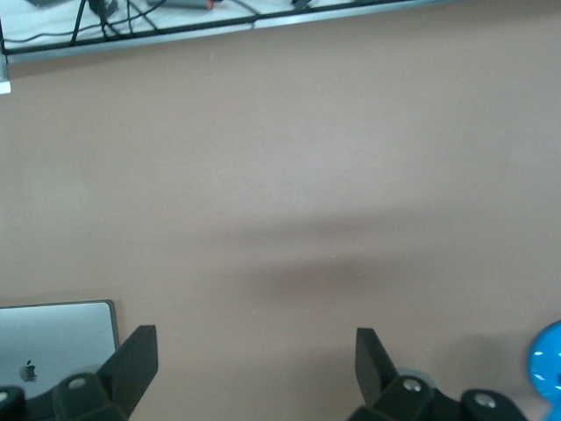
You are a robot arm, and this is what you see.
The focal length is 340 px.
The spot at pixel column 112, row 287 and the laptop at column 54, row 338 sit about five inches from each other.
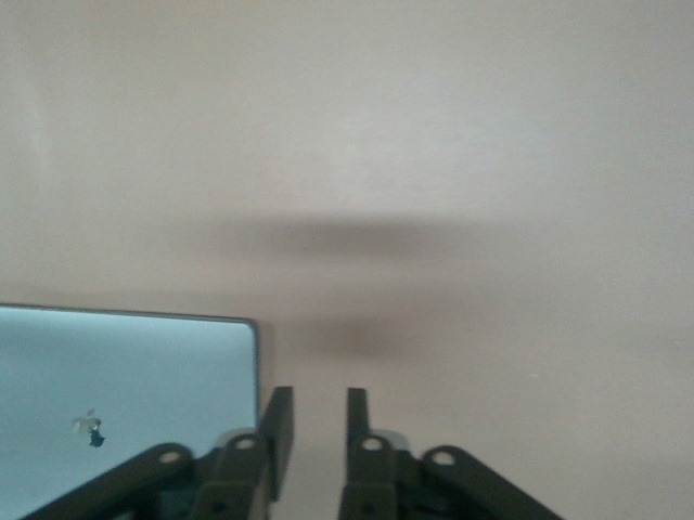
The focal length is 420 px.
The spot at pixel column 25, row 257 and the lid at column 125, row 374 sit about five inches from each other.
